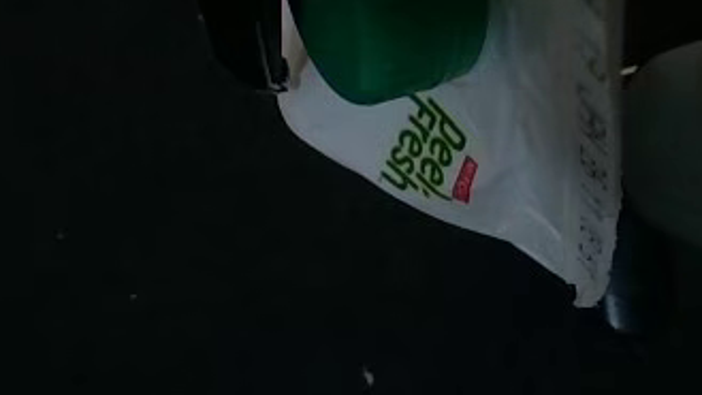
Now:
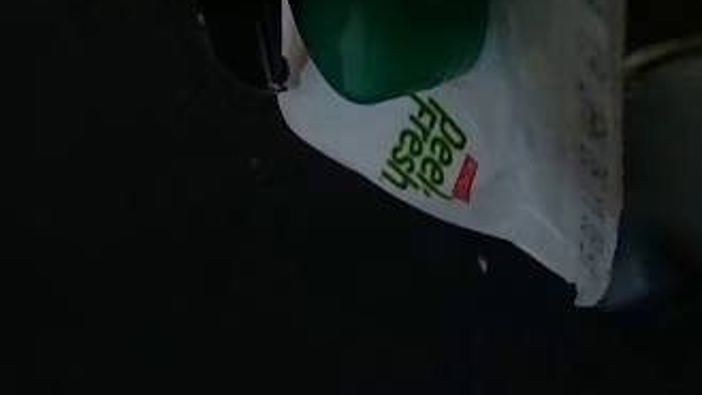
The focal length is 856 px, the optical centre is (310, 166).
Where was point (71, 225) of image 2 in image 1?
out of view
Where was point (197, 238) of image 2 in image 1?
[77, 381]
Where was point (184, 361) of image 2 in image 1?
out of view
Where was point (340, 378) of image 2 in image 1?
out of view
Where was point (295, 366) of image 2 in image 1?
out of view
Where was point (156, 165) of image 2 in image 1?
[33, 310]
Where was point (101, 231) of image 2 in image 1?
out of view
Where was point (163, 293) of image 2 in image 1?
out of view
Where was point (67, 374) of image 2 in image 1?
out of view
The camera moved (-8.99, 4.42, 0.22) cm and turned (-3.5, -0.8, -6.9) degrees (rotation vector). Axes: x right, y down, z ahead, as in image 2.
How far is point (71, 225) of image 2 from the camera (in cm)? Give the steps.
Same point in image 1: out of view, so can't triangulate
Depth by eye ≈ 63.3 cm
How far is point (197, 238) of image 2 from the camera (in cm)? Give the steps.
Same point in image 1: (77, 381)
Lens distortion: small
Corrected for the turn = (77, 381) rotated by (3.5, 0.8, 6.9) degrees = (72, 297)
Parallax in x = 72 - 197 = -125 px
Pixels from centre = 72 - 310 = -238 px
Depth = (focal length · move right - pixels from centre · move ahead) / parallax = (856 · (-8.99) - (-238) · 0.22) / (-125) = (-7695.44 - (-52.36)) / (-125) = -7643.08 / (-125) = 61.1 cm
